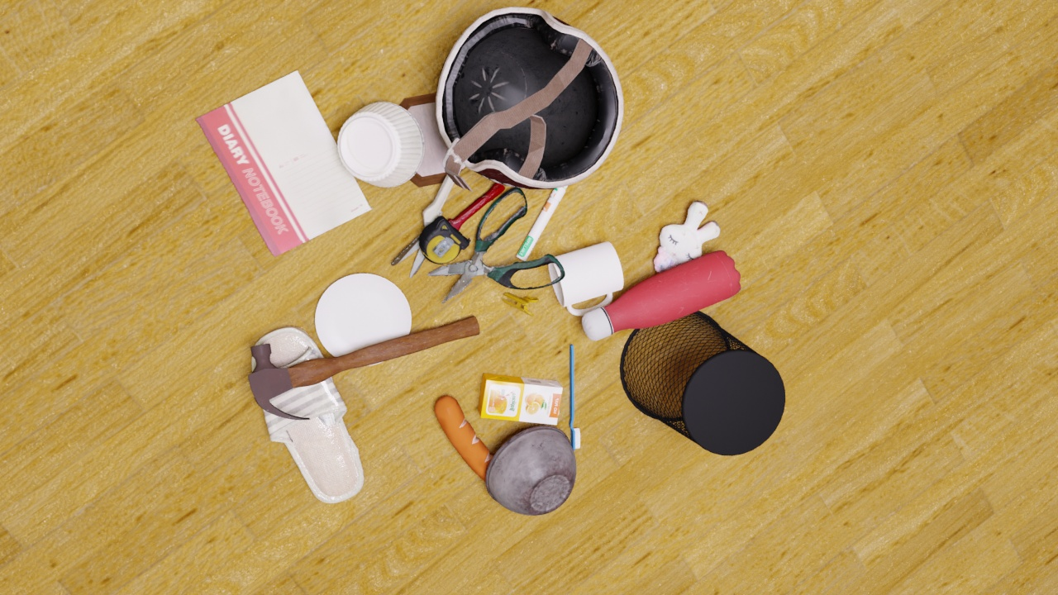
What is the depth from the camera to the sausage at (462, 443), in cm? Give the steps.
Edges: (435, 401), (485, 479)
Real span across the view: about 13.9 cm
Span in the image = sqrt((485 - 435)^2 + (479 - 401)^2) = 93 px
Focal length: about 760 px
Depth = focal length * real span / span in the image = 760 * 13.9 / 93 = 113.6 cm
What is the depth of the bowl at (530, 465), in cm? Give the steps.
Edges: (486, 470), (576, 470)
Real span across the view: about 13.3 cm
Span in the image = 576 - 486 = 90 px
Depth = focal length * real span / span in the image = 760 * 13.3 / 90 = 112.3 cm
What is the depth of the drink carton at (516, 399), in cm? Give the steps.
Edges: (481, 395), (561, 403)
Real span across the view: about 12.0 cm
Span in the image = sqrt((561 - 481)^2 + (403 - 395)^2) = 80 px
Depth = focal length * real span / span in the image = 760 * 12.0 / 80 = 114.0 cm
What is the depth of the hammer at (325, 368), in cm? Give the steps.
Edges: (254, 364), (479, 334)
Real span across the view: about 31.7 cm
Span in the image = sqrt((479 - 254)^2 + (364 - 334)^2) = 227 px
Depth = focal length * real span / span in the image = 760 * 31.7 / 227 = 106.1 cm
